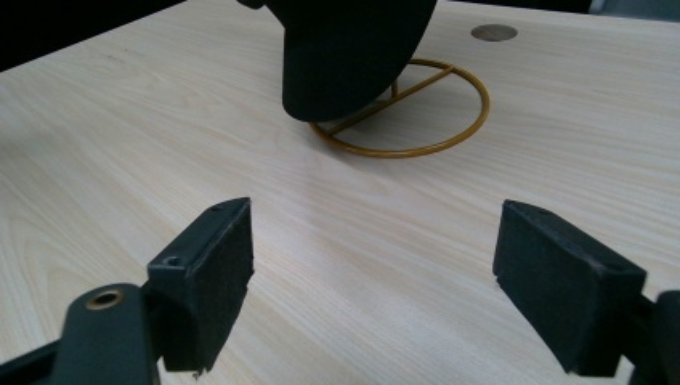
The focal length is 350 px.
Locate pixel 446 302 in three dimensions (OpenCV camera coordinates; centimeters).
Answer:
(5.4, 5.6, 17.7)

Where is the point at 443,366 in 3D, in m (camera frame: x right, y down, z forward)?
(0.047, 0.078, 0.155)

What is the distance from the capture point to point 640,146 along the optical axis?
0.780 feet

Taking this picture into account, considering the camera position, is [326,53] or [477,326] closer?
[477,326]

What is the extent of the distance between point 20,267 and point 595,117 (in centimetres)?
42.4

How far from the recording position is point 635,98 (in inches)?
10.86

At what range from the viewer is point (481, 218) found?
0.692ft

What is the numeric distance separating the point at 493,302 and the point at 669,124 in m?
0.20

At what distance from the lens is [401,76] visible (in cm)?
34.8

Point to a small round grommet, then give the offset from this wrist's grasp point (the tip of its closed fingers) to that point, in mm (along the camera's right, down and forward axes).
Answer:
(494, 31), offset (168, -190, 282)

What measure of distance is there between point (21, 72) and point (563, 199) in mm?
676

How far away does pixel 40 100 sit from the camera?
0.42m

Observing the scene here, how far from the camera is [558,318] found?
0.07 m

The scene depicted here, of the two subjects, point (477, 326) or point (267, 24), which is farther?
point (267, 24)

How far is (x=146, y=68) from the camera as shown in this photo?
0.45m

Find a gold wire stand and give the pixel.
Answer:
[404, 109]

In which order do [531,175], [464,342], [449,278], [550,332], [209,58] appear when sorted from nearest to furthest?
[550,332], [464,342], [449,278], [531,175], [209,58]

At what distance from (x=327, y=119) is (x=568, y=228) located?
0.16 metres

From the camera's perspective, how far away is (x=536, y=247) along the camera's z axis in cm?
8.1
